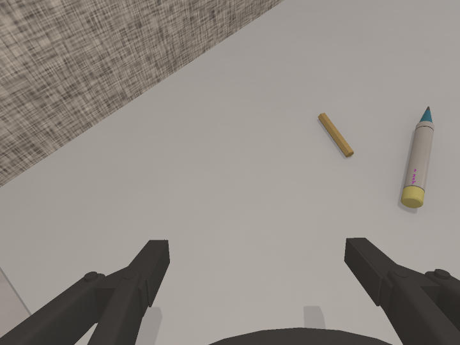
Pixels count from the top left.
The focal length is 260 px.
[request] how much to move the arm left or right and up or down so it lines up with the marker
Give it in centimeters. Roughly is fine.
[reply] 14 centimetres right and 3 centimetres up.
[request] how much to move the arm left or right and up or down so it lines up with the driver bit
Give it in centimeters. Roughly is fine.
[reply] 9 centimetres right and 5 centimetres up.
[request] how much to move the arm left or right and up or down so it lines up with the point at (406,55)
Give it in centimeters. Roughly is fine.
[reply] 21 centimetres right and 14 centimetres up.
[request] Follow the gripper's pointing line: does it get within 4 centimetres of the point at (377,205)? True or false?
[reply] False.
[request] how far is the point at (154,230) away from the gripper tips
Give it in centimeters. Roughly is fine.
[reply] About 10 centimetres.
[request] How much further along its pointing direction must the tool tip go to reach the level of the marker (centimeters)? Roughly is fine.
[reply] About 10 centimetres.
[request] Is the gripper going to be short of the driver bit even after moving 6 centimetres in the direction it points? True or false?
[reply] True.
